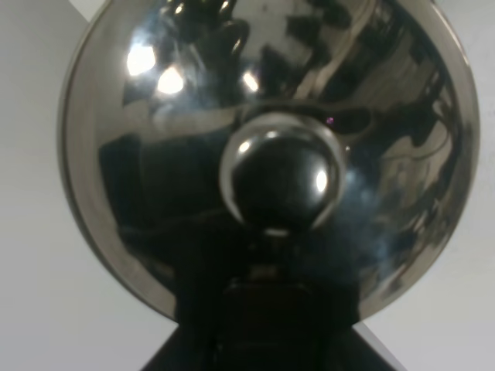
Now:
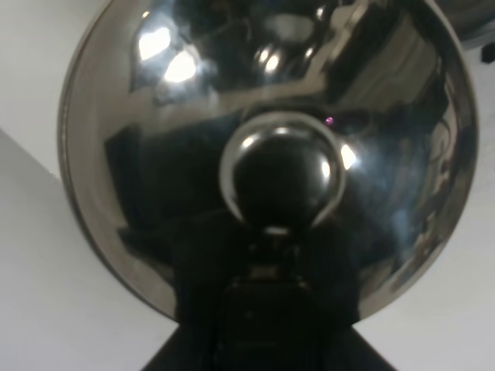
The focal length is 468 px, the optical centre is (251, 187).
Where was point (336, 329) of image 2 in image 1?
on the gripper
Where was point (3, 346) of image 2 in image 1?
[105, 302]
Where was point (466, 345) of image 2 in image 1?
out of view
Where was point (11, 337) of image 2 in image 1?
[114, 292]
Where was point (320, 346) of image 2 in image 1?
on the gripper
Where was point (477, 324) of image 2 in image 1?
out of view
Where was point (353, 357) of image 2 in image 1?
on the gripper
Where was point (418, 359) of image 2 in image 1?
out of view
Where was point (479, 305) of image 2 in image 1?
out of view
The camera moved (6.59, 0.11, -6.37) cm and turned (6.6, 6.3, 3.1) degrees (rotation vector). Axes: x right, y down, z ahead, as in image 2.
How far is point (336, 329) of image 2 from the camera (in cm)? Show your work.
Same point in image 1: it moves with the camera, so can't triangulate
Depth by eye ≈ 9.5 cm
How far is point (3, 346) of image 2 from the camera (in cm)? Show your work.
Same point in image 1: (105, 302)
Lens distortion: small
With the camera's turn undone = (105, 302) rotated by (-6.6, -6.3, -3.1) degrees = (48, 377)
Parallax in x = 48 - 3 = 45 px
Pixels from centre = 48 - 251 = -203 px
Depth = (focal length * move right - pixels from centre * move ahead) / parallax = (468 * 6.59 - (-203) * (-6.37)) / 45 = (3084.12 - 1293.11) / 45 = 1791.01 / 45 = 39.8 cm
